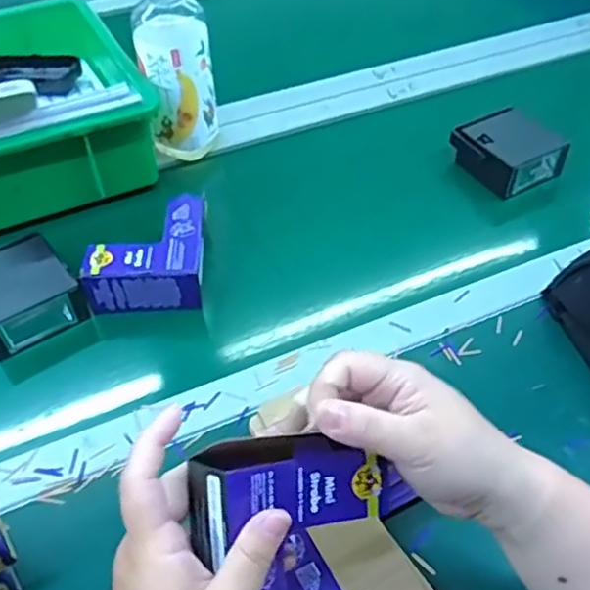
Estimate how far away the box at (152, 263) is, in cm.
60.0
